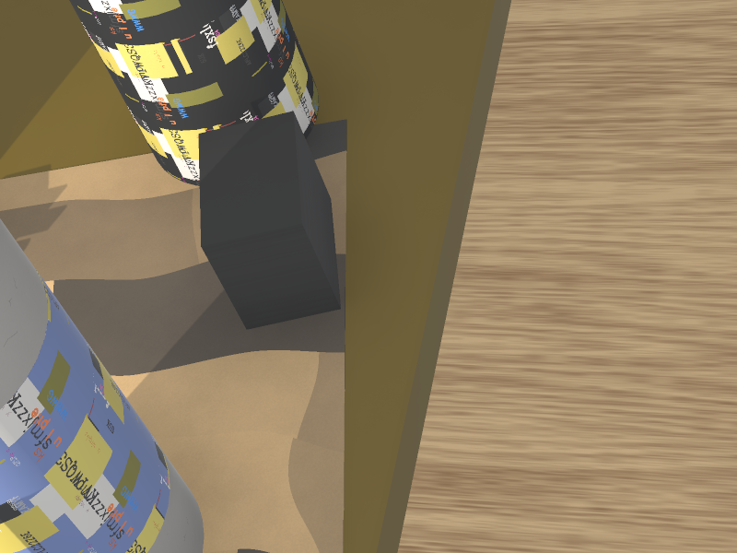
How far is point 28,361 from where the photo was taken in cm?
49.5

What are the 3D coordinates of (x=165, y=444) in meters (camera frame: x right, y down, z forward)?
(-0.085, 0.071, 0.659)

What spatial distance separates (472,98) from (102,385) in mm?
265

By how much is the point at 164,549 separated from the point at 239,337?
0.394 feet

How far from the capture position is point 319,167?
73.1cm

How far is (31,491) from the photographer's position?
520 millimetres

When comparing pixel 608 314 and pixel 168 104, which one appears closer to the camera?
pixel 168 104

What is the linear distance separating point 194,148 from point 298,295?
0.092m

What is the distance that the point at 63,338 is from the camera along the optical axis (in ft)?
1.698

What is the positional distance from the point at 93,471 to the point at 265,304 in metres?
0.152

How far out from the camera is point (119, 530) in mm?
563

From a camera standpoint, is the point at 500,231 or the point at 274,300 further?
the point at 500,231

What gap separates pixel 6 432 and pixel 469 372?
104.0 centimetres

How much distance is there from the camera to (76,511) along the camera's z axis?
54.0 centimetres

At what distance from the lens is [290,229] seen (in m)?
0.634

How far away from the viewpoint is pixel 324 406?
65.0 cm

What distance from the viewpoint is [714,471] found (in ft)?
4.558

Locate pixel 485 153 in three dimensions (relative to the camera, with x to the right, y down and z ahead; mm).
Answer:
(124, -131, 1674)

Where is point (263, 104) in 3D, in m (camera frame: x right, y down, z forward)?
(-0.047, -0.077, 0.701)

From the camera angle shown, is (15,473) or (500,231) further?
(500,231)

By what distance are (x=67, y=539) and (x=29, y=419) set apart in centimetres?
6.3

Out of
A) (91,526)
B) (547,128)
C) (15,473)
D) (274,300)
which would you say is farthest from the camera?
(547,128)

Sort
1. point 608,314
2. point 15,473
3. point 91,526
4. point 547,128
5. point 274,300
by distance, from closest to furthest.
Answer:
point 15,473, point 91,526, point 274,300, point 608,314, point 547,128
